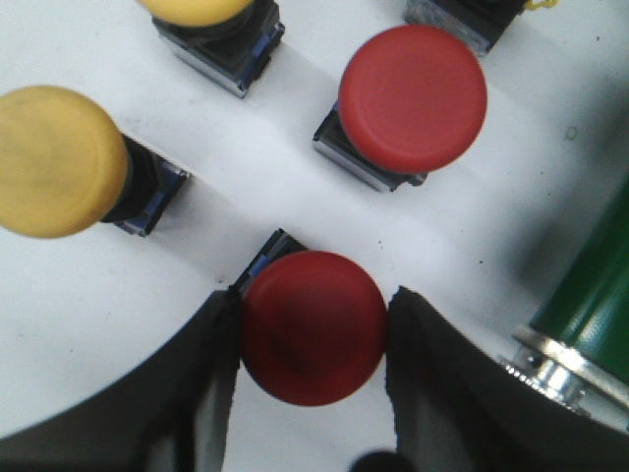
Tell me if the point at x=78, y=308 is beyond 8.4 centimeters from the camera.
Yep
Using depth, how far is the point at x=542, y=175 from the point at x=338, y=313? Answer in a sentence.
In the real scene, the point at x=542, y=175 and the point at x=338, y=313 are separated by 12.6 centimeters, point to point.
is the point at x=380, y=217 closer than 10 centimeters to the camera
Nope
